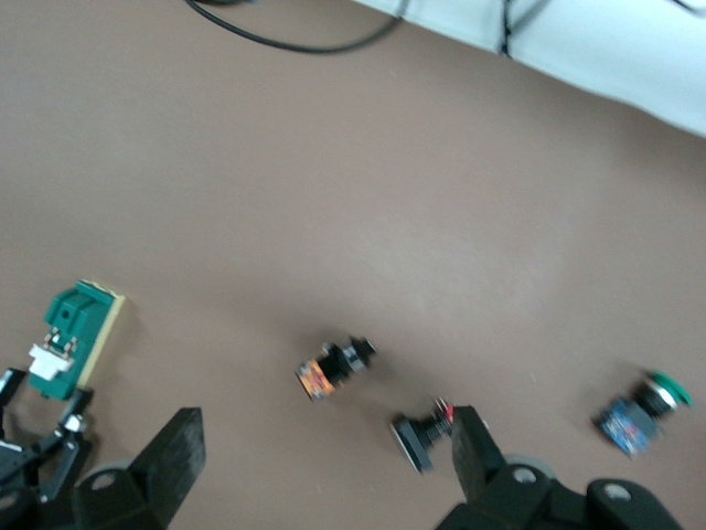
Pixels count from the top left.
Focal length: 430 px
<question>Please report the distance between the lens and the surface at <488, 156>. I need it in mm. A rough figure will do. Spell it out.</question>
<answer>Four hundred forty-three millimetres</answer>
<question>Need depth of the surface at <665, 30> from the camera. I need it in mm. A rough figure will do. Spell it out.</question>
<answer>Four hundred twenty-six millimetres</answer>
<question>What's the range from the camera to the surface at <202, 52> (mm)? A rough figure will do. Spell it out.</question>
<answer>Four hundred seventy-nine millimetres</answer>
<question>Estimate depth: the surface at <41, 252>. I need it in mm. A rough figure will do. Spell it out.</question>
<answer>Four hundred eighty-one millimetres</answer>
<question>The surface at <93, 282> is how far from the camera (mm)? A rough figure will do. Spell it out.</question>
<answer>Four hundred seventy-three millimetres</answer>
